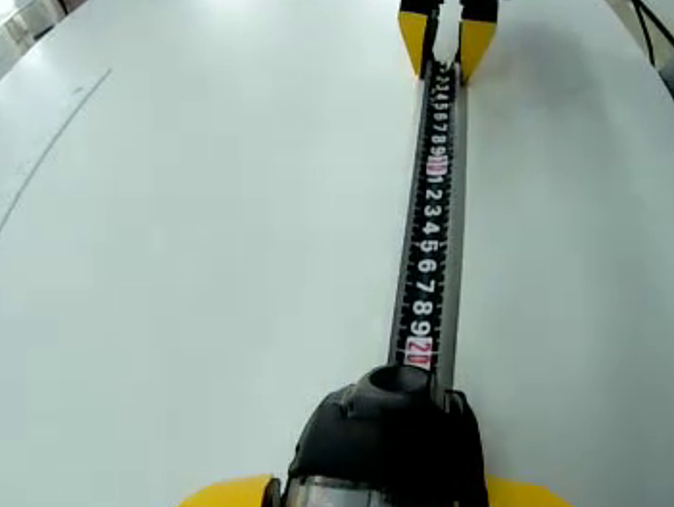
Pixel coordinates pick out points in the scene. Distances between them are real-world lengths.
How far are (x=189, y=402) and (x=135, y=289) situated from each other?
0.269 feet

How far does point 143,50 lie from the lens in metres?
0.43

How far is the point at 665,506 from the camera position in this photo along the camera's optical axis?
106 millimetres

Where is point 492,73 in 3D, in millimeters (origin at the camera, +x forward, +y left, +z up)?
(269, -111, 138)

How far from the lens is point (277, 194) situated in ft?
0.77

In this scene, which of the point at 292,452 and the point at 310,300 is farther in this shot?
the point at 310,300

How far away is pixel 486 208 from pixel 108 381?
0.738 feet

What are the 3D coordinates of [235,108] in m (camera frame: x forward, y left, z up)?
(0.296, 0.080, 0.113)

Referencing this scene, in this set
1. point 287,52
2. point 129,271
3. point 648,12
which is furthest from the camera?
point 648,12

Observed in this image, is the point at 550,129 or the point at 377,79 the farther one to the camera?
the point at 377,79

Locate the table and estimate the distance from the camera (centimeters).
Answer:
[168, 267], 22.3 centimeters

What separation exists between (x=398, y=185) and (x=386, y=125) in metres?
0.05

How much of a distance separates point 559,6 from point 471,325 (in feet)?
1.27

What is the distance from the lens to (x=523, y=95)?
25.0 cm

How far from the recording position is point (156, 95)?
0.34 m

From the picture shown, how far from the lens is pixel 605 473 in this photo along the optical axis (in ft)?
0.40

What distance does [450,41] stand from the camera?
0.30m

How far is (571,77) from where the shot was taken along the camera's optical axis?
257 mm
